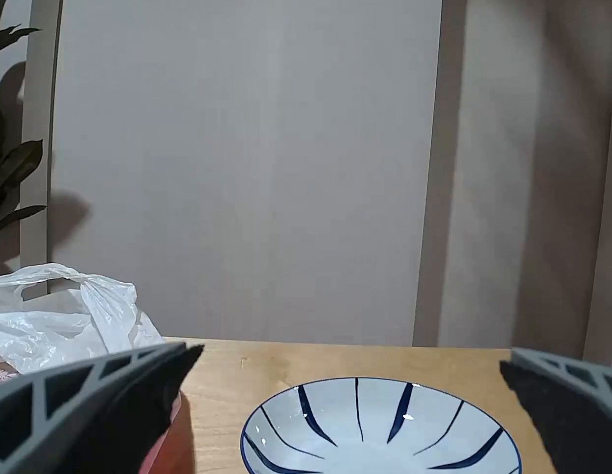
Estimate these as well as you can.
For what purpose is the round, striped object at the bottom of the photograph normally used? It is normally used for holding or serving food.
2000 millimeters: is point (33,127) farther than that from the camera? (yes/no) No
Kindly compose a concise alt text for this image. A gripper's view of a wooden table holding blue-and-white striped tableware and a translucent plastic bag.
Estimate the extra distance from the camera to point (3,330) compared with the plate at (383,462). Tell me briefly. Estimated 130 millimeters.
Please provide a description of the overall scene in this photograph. A white dish with dark blue stripes rests on a light wooden table, with dark gripper fingers visible at both sides of the view. A crumpled white plastic bag is on the left, near a reddish object that is only partly visible. Behind the table are pale grey vertical panels, and some dark green leaves appear at the upper left.
